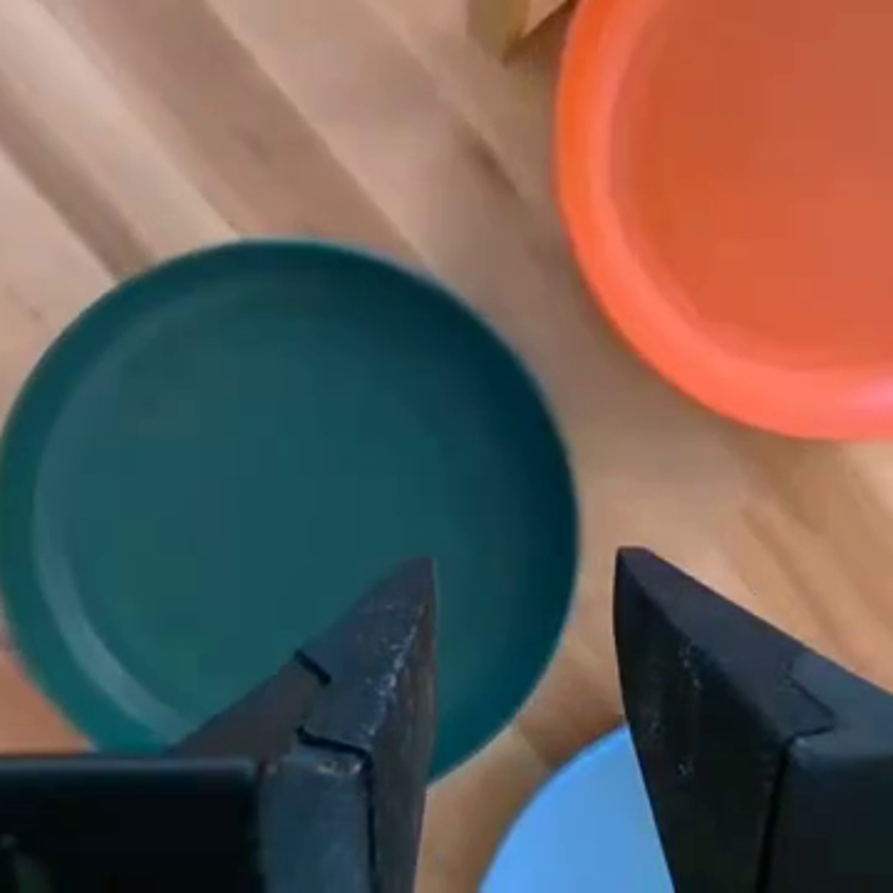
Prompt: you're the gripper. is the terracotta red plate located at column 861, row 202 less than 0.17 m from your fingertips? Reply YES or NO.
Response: NO

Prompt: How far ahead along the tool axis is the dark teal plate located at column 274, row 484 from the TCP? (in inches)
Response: About 6.7 in, forward only.

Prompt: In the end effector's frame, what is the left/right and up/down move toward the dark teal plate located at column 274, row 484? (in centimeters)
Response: The gripper should go 7.4 cm left and 5.8 cm down.

